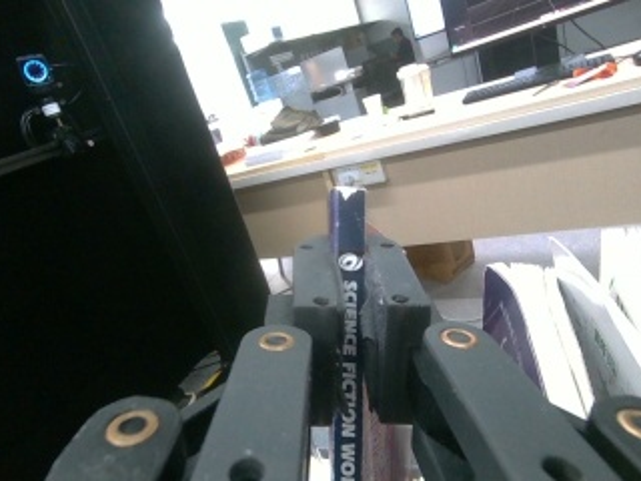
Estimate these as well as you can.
Which lies at the greater depth: the spot at [373, 65] or the spot at [49, 191]? the spot at [373, 65]
Which lies at the greater depth: the spot at [525, 45] or the spot at [523, 167]? the spot at [525, 45]
Which lies at the greater depth: the spot at [355, 75] or the spot at [75, 91]? the spot at [355, 75]
Quick one: depth of the spot at [23, 291] (centimeters)? 115 centimetres
Could you tell me how far apart the spot at [523, 167] and the spot at [525, 45] really are (centimeters)? 64 centimetres
Q: distance between the spot at [355, 75] and the spot at [75, 91] (centimeters)? 326 centimetres
